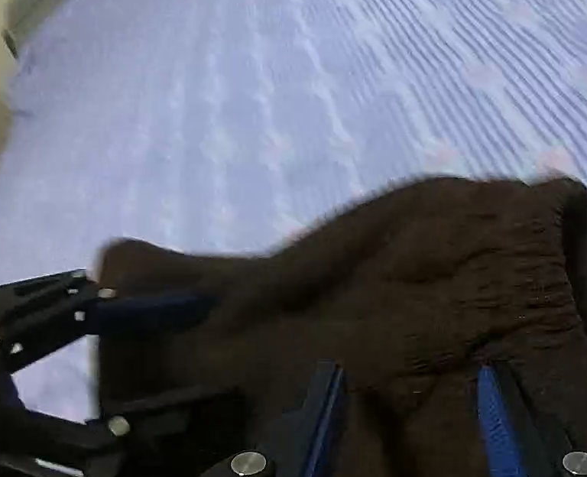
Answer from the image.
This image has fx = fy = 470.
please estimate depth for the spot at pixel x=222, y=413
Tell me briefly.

Relative to the camera, the spot at pixel x=222, y=413 sits at a depth of 7.1 inches.

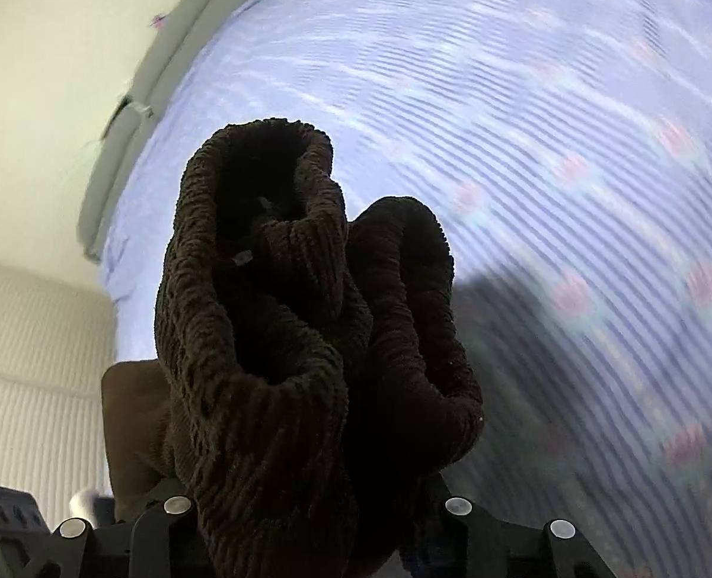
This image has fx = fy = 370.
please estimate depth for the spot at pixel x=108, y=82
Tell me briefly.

Relative to the camera, the spot at pixel x=108, y=82 sits at a depth of 54.4 inches.

